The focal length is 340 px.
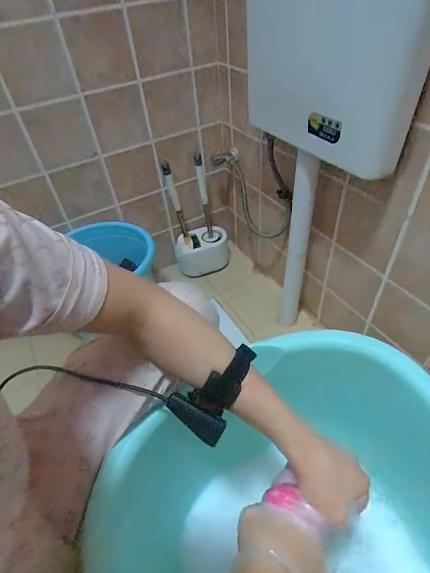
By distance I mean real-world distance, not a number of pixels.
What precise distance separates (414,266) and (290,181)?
14.70 inches

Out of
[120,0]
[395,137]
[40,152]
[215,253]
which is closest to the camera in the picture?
[395,137]

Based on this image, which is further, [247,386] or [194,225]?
[194,225]

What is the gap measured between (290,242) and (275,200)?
0.508ft

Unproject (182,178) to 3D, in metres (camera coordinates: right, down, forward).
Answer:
(-0.108, -0.356, 1.128)

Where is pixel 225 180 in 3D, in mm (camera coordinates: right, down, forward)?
(35, -358, 1153)

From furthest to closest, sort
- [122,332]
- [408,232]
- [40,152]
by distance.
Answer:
[40,152] > [408,232] > [122,332]

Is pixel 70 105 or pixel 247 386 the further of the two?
pixel 70 105

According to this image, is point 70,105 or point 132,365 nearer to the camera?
point 132,365

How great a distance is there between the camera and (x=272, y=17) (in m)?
0.371

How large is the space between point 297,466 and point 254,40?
53.6 cm

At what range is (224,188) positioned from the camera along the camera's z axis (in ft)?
3.881

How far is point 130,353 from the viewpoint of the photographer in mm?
407

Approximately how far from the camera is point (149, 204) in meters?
1.128

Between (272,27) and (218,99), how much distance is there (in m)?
0.649

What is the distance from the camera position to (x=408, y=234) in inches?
25.73

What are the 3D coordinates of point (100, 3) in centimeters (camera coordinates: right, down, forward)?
(-26.6, -65.6, 79.0)

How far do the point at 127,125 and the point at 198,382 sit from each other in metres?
0.851

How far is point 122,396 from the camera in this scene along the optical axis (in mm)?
405

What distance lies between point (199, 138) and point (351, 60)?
0.706 metres

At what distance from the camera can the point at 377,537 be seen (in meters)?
0.558

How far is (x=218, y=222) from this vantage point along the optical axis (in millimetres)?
1318

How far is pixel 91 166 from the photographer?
0.921 metres
